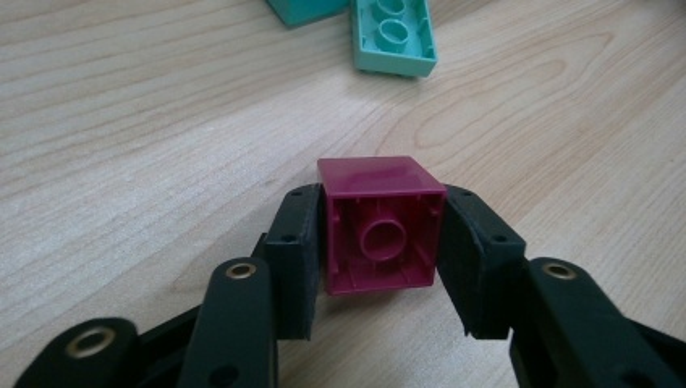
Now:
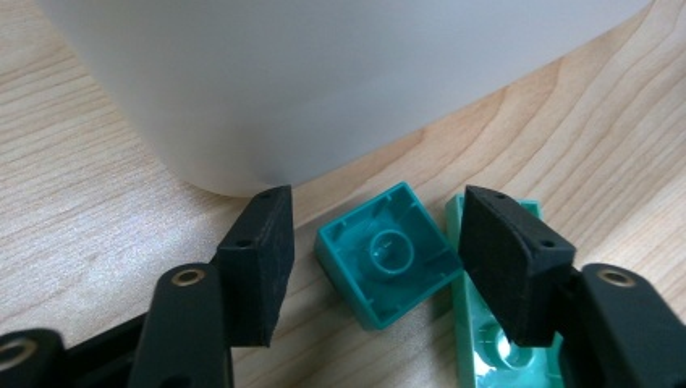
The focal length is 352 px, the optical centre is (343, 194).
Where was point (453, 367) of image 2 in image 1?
[354, 61]
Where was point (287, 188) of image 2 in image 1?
on the gripper
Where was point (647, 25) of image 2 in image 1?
out of view
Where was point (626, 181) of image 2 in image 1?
out of view
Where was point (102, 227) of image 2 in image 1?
out of view
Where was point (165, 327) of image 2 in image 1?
on the gripper
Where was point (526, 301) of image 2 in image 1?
on the gripper
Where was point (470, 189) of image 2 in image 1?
on the gripper
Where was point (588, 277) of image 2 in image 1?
on the gripper
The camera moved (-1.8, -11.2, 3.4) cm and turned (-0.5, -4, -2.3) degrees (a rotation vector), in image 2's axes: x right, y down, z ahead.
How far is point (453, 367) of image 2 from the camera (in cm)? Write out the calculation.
Same point in image 1: (354, 61)
Lens distortion: small
With the camera's turn undone = (354, 61) rotated by (0.5, 4, 2.3) degrees = (384, 58)
Parallax in y = 58 − 367 = -309 px
Pixels from centre = 58 − 194 = -136 px
Depth = (focal length × move down − pixels from centre × move ahead) ÷ parallax = (352 × (-11.2) − (-136) × 3.4) ÷ (-309) = (-3942.4 − (-462.4)) ÷ (-309) = -3480 ÷ (-309) = 11.3 cm
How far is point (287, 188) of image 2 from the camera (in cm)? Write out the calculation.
Same point in image 1: it moves with the camera, so can't triangulate
Estimated depth ≈ 9.3 cm
